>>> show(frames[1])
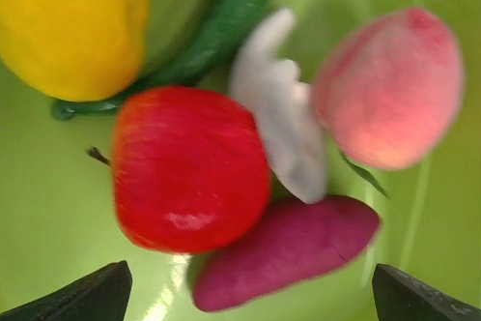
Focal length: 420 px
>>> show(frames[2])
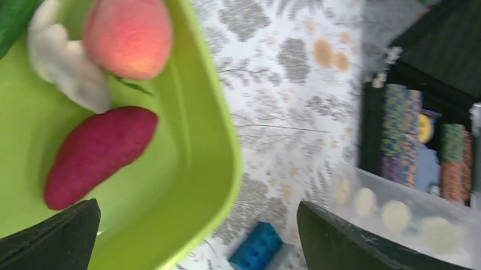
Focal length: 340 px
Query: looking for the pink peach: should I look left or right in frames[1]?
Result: right
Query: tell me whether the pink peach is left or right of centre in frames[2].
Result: left
